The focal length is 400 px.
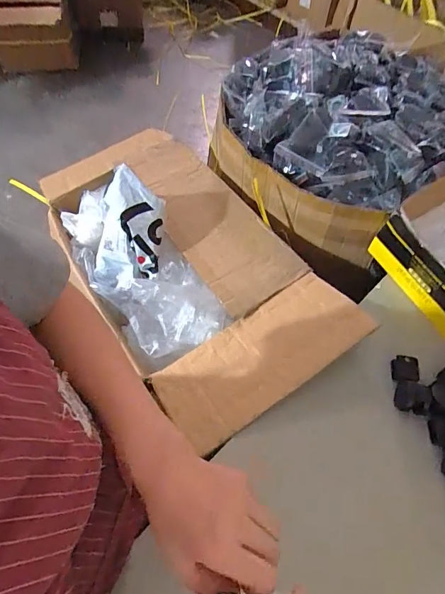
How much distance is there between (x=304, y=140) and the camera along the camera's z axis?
0.71 meters

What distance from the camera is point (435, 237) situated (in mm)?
691

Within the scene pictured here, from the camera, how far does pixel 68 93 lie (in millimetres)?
2098

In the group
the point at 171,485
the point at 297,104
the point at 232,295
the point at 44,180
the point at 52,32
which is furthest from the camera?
the point at 52,32

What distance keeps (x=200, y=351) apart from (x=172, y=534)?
34.2 centimetres

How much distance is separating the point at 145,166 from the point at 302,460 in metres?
0.69

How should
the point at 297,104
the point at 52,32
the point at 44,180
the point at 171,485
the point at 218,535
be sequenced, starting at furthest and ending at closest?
the point at 52,32 > the point at 44,180 > the point at 297,104 > the point at 171,485 > the point at 218,535

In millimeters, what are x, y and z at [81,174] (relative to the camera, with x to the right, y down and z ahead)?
(-351, -305, 1000)

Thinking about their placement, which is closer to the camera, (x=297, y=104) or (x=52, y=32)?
(x=297, y=104)

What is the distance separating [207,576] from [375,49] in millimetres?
992

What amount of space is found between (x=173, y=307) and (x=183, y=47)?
2198 millimetres

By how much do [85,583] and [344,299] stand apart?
48.5 centimetres

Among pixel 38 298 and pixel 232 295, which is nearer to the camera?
pixel 38 298

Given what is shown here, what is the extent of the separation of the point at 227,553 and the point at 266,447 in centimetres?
24.7

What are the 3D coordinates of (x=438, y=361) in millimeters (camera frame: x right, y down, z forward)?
(319, 96, 591)

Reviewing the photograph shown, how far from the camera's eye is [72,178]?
100.5 centimetres

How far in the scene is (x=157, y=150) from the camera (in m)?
0.92

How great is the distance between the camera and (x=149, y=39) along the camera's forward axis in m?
2.24

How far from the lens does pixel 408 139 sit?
73.0cm

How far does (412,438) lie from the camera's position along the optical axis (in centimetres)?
56.3

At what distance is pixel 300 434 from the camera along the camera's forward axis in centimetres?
56.9

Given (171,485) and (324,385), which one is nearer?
(171,485)

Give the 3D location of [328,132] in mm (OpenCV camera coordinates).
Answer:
(185, -288, 700)
